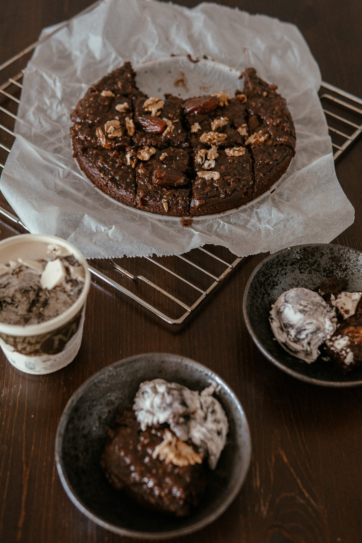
<question>the ice cream scoop at (x=302, y=322), width</question>
<answer>57 millimetres</answer>
<question>How long is the chocolate brownie cake at its longest point?</question>
<answer>253 millimetres</answer>
<question>What's the depth of the chocolate brownie cake in this frame?</question>
<answer>823 millimetres</answer>
<question>Looking at the whole date on brownie at (x=168, y=178), how wide is it?</question>
<answer>18 millimetres</answer>
<question>Let me know whether the glazed stoneware bowl at (x=93, y=438) exceeds 70 millimetres in width.</question>
<answer>yes</answer>
<question>Along whichever side is longest, how long is the whole date on brownie at (x=168, y=178)?</question>
<answer>38 millimetres</answer>
<question>Which object, the ice cream scoop at (x=302, y=322) or the whole date on brownie at (x=168, y=178), has more distance to the camera?</question>
<answer>the whole date on brownie</answer>
